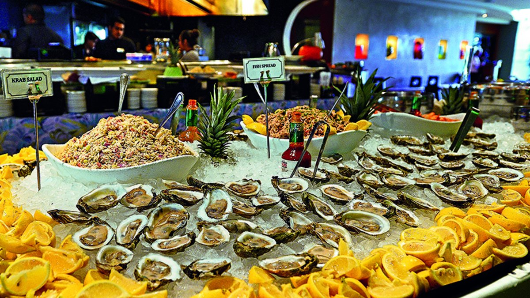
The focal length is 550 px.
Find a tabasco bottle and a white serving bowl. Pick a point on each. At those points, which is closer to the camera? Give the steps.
Tabasco bottle: at (295, 145), depth ≈ 159.5 cm
White serving bowl: at (124, 173), depth ≈ 140.4 cm
Compare the depths: 140.4 < 159.5
Closer: white serving bowl
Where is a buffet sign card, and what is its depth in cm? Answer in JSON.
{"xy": [264, 69], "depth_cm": 171.5}
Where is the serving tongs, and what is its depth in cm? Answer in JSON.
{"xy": [307, 146], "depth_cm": 149.7}
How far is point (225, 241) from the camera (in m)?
1.154
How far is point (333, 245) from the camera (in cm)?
117.0
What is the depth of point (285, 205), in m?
1.321
